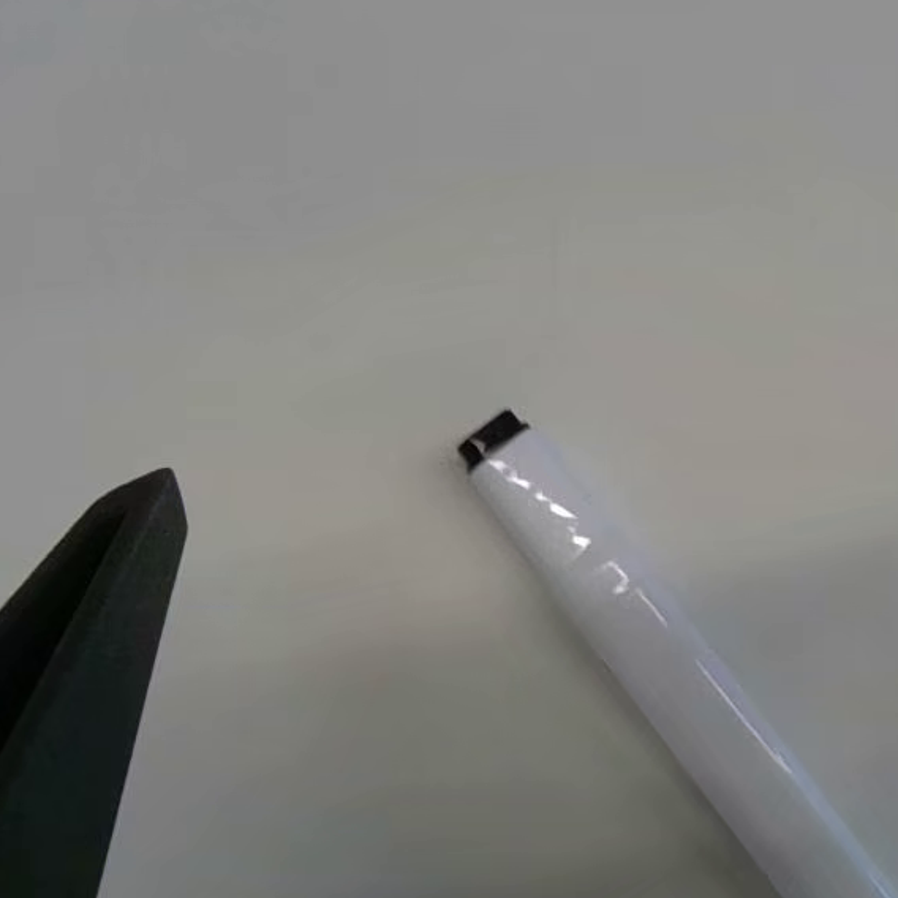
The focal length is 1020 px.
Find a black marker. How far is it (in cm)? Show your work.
Location: (712, 739)
Endpoints: (698, 789), (771, 733)
Span in pixels = sqrt((771 - 698)^2 + (789 - 733)^2) = 92 px
Real span ≈ 1.5 cm
Distance from the camera = focal length * real span / span in pixels = 1020 * 1.5 / 92 = 16.6 cm
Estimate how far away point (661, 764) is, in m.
0.18
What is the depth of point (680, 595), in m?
0.18
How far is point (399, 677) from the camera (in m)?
0.18
